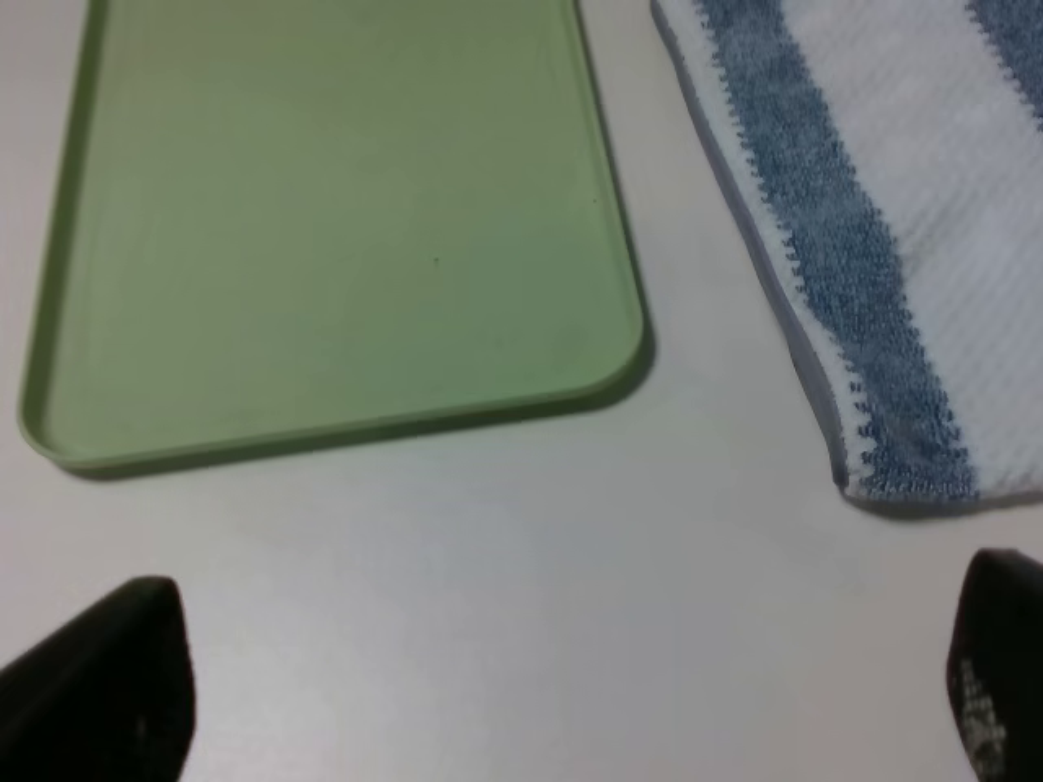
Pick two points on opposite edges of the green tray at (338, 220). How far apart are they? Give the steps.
True span ≈ 26.9 cm
Opposite edges: (52, 235), (624, 235)
Span in the image = 624 − 52 = 572 px
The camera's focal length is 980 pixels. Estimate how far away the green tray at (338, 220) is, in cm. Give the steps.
Distance from the camera = focal length × true span / span in the image = 980 × 26.9 / 572 = 46.1 cm
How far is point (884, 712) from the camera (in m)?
0.34
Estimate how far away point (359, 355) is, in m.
0.43
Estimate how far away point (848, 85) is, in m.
0.48
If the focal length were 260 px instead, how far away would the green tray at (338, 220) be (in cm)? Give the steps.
Distance from the camera = focal length × true span / span in the image = 260 × 26.9 / 572 = 12.2 cm
